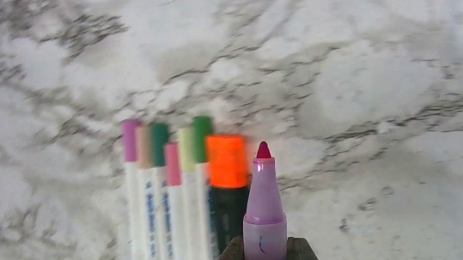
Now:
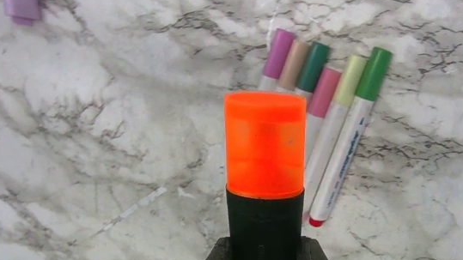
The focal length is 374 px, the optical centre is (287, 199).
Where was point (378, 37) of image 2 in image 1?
[197, 105]
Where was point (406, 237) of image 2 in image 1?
out of view
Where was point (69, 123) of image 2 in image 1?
[18, 230]
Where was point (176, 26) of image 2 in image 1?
[60, 135]
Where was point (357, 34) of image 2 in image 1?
[183, 107]
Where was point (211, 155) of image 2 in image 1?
[120, 233]
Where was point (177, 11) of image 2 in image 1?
[57, 123]
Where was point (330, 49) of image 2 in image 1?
[168, 125]
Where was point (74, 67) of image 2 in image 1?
[7, 185]
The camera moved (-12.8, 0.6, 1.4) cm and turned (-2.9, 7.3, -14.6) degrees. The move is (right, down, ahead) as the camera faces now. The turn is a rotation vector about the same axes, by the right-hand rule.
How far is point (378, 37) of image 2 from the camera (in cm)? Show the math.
In image 1: (197, 105)
Lens distortion: small
Without the rotation = (197, 105) rotated by (2.9, -7.3, 14.6) degrees = (174, 54)
Parallax in x = 174 - 378 = -204 px
Pixels from centre = 174 - 287 = -113 px
Depth = (focal length * move right - pixels from centre * move ahead) / parallax = (374 * (-12.8) - (-113) * 1.4) / (-204) = (-4787.2 - (-158.2)) / (-204) = -4629 / (-204) = 22.7 cm
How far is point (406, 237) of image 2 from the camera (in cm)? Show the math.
In image 1: out of view, so can't triangulate
Depth by eye ≈ 25.1 cm
